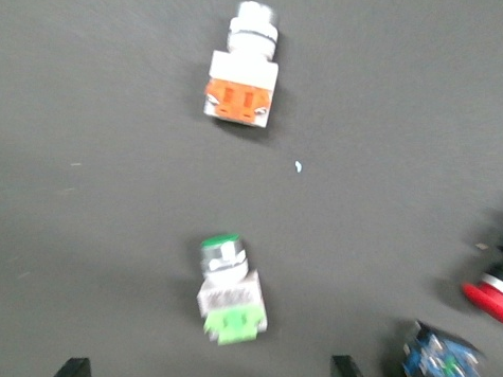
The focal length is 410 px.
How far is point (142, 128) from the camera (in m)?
0.261
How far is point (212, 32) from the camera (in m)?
0.250
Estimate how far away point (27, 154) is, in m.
0.267
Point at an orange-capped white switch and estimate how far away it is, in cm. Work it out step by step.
Position in the image: (243, 73)
Opposite edges: (232, 121), (258, 3)
Size in the image = √((258 − 232)² + (121 − 3)²) = 121 px
Physical size ≈ 6.6 cm
Distance = focal length × physical size ÷ size in the image = 410 × 6.6 ÷ 121 = 22.4 cm
